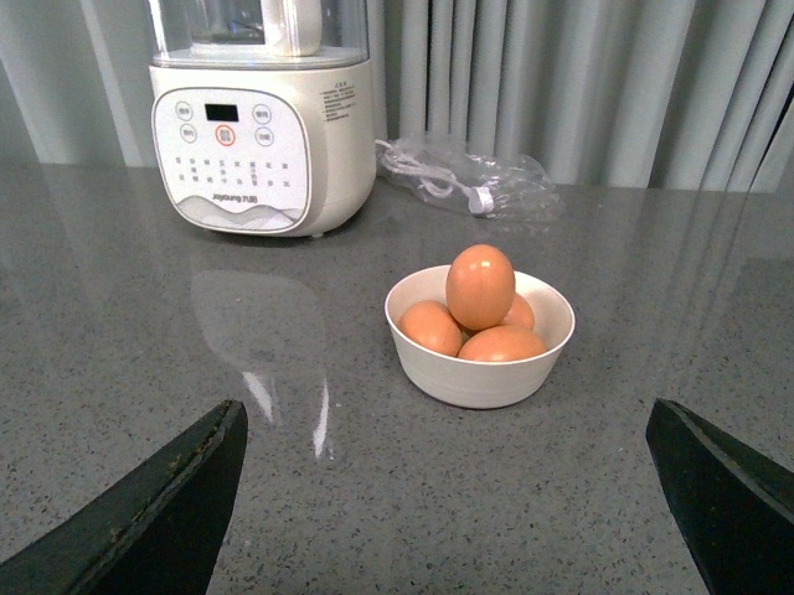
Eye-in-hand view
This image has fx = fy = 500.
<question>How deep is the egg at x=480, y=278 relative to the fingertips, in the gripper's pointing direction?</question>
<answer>Something like 18.5 centimeters.</answer>
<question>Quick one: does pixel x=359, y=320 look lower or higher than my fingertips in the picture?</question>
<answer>In the picture, pixel x=359, y=320 appears higher than the fingertips.</answer>
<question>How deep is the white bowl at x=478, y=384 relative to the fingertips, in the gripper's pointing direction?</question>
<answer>Something like 14.4 centimeters.</answer>
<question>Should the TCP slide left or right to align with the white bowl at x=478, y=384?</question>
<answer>I'd say right.</answer>
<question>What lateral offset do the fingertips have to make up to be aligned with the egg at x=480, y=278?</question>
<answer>4.0 centimeters to the right to line up with the egg at x=480, y=278.</answer>
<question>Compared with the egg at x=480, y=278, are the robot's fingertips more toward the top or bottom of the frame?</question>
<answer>The robot's fingertips are nearer the bottom of the frame than the egg at x=480, y=278.</answer>
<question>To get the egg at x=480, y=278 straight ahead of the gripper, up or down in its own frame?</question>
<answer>In the gripper's own frame, pointing straight at the egg at x=480, y=278 requires the gripper to move down.</answer>
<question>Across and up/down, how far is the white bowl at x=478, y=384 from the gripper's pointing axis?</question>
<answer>To line the gripper up with the white bowl at x=478, y=384 in its own frame, it should move 3.7 centimeters to the right and 11.1 centimeters down.</answer>
